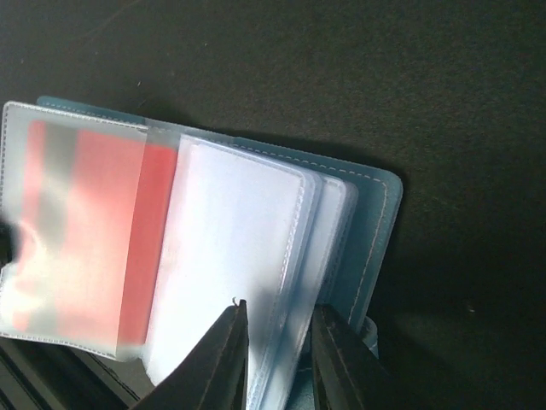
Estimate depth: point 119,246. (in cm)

12 cm.

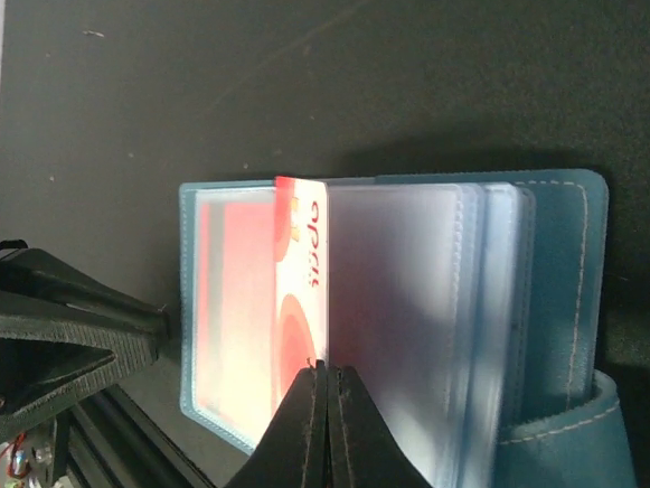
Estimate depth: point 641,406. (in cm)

9 cm.

